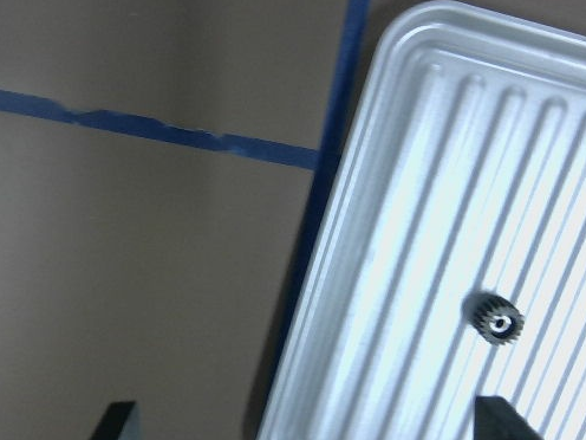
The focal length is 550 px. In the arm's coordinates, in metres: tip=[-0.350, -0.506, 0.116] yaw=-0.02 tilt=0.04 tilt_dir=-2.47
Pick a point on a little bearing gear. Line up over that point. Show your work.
Little bearing gear: at (494, 317)
Where the gripper would land: (293, 295)
Offset right in the image ~ 0.096 m
Offset up in the image ~ -0.008 m
Image right, in the arm's axes = (cos(yaw), sin(yaw)) = (cos(-0.02), sin(-0.02)) = (1.000, -0.020)
Image up, in the arm's axes = (-sin(yaw), cos(yaw)) = (0.020, 1.000)
Move = offset right * image right + offset up * image up = 0.096 * (1.000, -0.020) + (-0.008) * (0.020, 1.000) = (0.096, -0.010) m
Goal = tip + move = (-0.350, -0.506) + (0.096, -0.010) = (-0.254, -0.516) m
Distance to move = sqrt(0.096**2 + (-0.010)**2) = 0.097 m
Already lined up (within 0.02 m)? 0.097 >= 0.02, so no
